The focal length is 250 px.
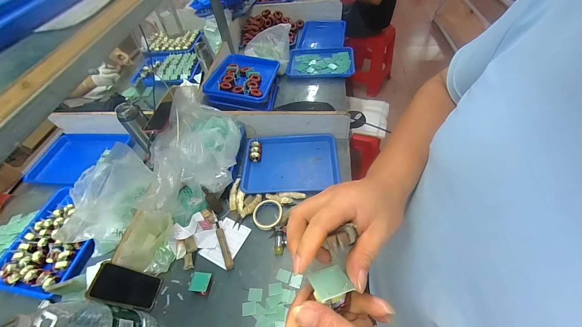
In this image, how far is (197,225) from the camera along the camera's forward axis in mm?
738

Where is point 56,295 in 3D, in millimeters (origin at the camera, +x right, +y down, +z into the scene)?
(-651, 365, 687)

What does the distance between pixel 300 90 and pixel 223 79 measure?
386mm

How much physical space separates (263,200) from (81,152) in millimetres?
851

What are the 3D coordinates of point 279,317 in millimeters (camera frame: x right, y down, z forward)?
(-29, 380, 611)

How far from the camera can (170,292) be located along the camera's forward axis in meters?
0.68

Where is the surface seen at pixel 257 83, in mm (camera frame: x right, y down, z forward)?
(-140, -331, 1028)

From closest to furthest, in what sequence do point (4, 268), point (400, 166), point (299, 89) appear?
1. point (400, 166)
2. point (4, 268)
3. point (299, 89)

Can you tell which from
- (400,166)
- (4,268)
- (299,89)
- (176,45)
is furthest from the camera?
(176,45)

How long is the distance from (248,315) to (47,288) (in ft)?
1.76

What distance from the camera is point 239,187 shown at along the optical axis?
33.65 inches

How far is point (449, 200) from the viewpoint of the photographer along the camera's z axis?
0.801 ft

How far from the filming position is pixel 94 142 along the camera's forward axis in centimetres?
105.6

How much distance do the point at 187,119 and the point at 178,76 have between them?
0.55m

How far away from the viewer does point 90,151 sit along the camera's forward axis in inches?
40.84

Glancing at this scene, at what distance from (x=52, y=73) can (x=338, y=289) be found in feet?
1.31

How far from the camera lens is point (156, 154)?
833mm

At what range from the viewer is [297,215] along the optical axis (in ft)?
0.84

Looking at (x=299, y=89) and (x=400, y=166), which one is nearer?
(x=400, y=166)

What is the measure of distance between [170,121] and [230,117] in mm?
202

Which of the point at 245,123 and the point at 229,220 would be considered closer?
the point at 229,220

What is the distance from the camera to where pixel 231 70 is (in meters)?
1.08

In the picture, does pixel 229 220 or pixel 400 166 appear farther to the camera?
pixel 229 220
